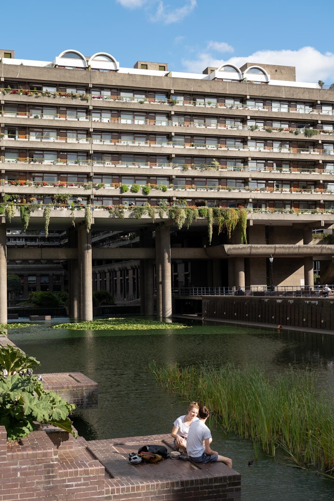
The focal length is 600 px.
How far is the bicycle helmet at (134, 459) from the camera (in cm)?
1053.1
